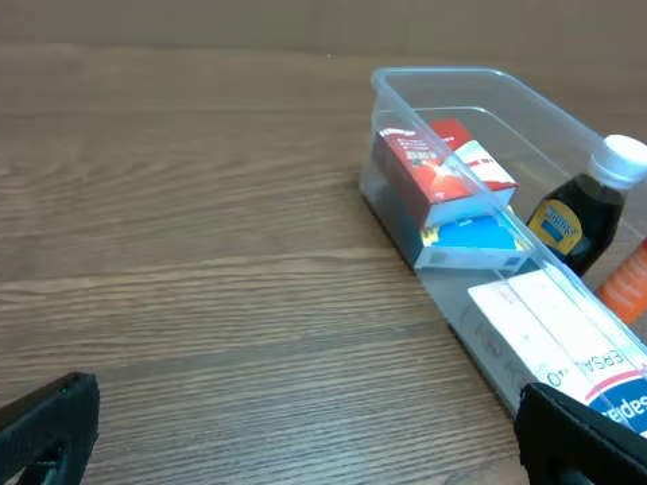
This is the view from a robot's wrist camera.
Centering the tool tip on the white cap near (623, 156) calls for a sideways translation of eighteen centimetres to the right.
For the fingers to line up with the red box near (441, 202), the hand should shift nine centimetres to the right.
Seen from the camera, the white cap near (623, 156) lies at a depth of twenty-five centimetres.
